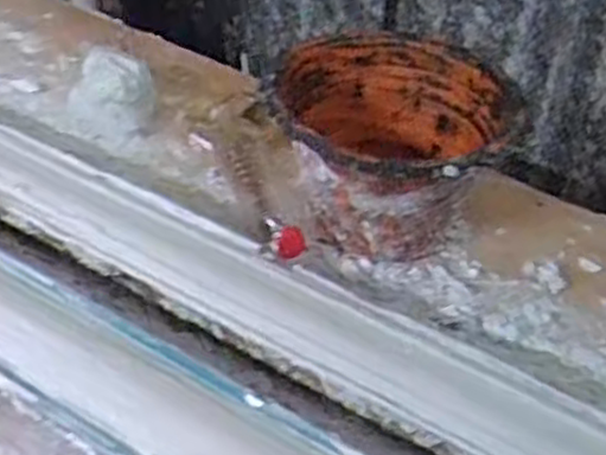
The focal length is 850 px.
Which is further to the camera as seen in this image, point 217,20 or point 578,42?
point 217,20

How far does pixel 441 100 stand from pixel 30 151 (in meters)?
0.45

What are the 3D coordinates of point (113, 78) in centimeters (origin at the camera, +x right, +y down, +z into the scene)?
(-22.6, -17.7, 101.9)

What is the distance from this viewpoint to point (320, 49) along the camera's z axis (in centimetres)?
89.7

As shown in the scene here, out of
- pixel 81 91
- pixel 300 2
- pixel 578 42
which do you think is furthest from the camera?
pixel 300 2

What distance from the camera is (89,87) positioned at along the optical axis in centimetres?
104.8

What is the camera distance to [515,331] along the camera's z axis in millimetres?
812

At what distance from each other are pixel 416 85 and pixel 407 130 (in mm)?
56

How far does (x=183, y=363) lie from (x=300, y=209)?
255 millimetres

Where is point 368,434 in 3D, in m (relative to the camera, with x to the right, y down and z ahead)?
(0.055, 0.175, 0.721)

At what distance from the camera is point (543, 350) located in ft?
2.65

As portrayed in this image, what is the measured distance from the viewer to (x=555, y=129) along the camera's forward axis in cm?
147.0

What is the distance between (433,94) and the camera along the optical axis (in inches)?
36.95

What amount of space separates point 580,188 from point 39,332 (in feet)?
3.37

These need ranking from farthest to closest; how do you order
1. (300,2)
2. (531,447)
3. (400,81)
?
(300,2) > (400,81) > (531,447)

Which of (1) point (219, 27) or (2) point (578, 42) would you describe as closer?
(2) point (578, 42)

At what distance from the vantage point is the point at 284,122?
2.603ft

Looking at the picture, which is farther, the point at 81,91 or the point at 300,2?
the point at 300,2

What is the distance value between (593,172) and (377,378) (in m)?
0.85

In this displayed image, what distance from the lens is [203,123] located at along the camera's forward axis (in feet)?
3.41

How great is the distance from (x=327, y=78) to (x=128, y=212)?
0.26 m

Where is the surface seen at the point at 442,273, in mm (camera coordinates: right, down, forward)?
(147, 48, 888)

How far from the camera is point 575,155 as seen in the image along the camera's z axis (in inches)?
56.50
